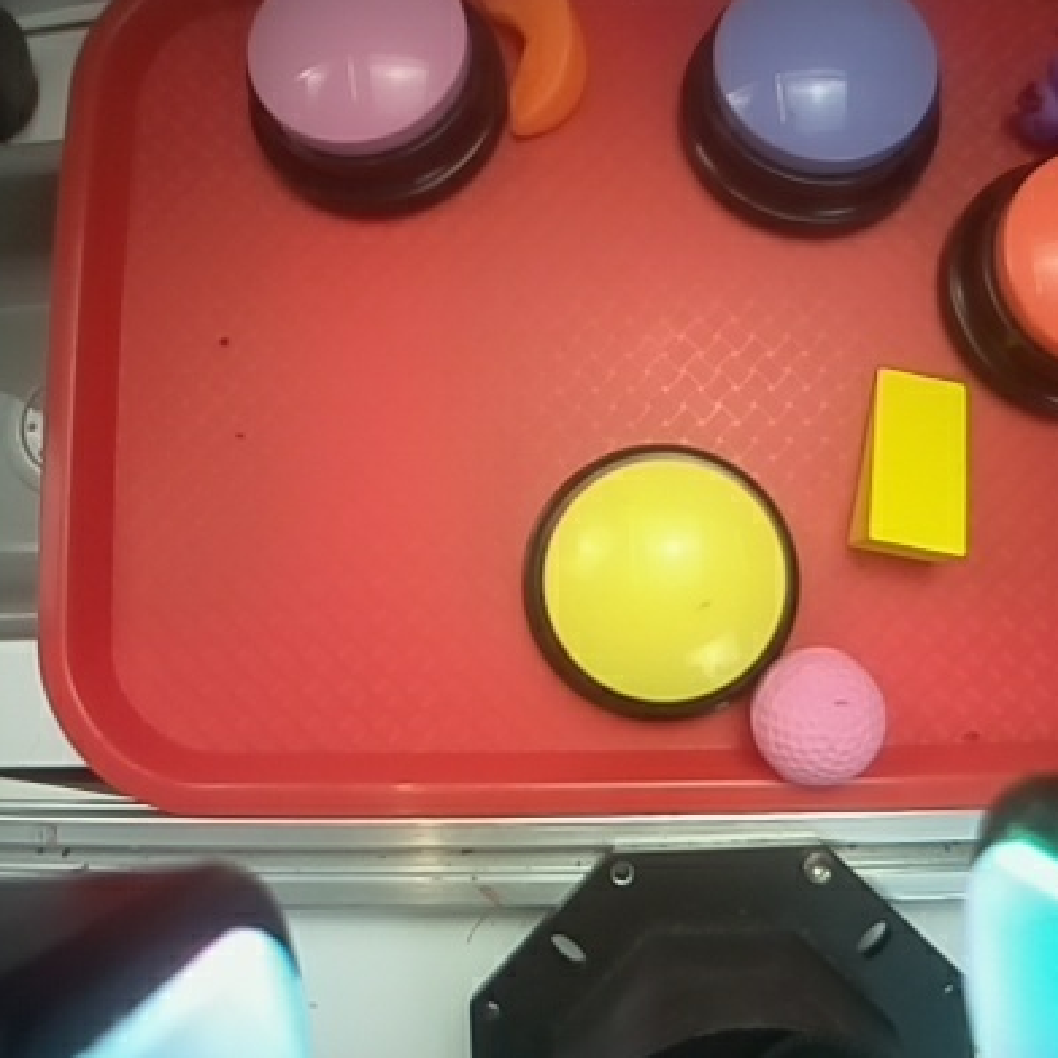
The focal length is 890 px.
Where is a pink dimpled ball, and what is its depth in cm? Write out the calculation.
Pixel: (819, 719)
Edge pixels: (817, 646), (817, 786)
Size in pixels = 786 - 646 = 140 px
Real size ≈ 4.1 cm
Depth = focal length × real size / size in pixels = 890 × 4.1 / 140 = 26.1 cm
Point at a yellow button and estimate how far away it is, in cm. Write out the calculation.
Pixel: (662, 578)
Edge pixels: (527, 582), (797, 582)
Size in pixels = 797 - 527 = 270 px
Real size ≈ 8.0 cm
Depth = focal length × real size / size in pixels = 890 × 8.0 / 270 = 26.4 cm
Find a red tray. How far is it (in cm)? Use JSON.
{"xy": [309, 479], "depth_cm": 28.9}
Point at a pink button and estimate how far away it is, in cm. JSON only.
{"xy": [365, 55], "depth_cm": 26.3}
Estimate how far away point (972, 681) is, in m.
0.289
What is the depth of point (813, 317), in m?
0.293
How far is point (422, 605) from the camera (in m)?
0.288
